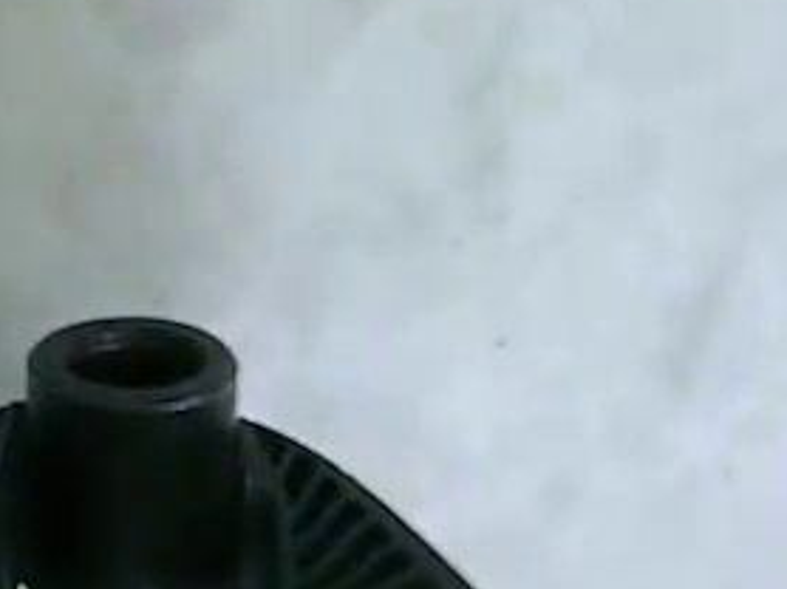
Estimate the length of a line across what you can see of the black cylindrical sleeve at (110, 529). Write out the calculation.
Real size ≈ 2.0 cm
Edge pixels: (32, 529), (236, 529)
Size in the image = 236 − 32 = 204 px
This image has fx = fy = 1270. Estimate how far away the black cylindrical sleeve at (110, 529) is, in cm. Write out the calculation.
Distance from the camera = focal length × real size ÷ size in the image = 1270 × 2.0 ÷ 204 = 12.5 cm
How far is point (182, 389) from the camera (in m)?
0.120
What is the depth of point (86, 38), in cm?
14.2
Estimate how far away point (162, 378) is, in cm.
12.9
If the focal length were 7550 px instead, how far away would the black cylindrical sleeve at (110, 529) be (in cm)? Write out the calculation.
Distance from the camera = focal length × real size ÷ size in the image = 7550 × 2.0 ÷ 204 = 74.0 cm
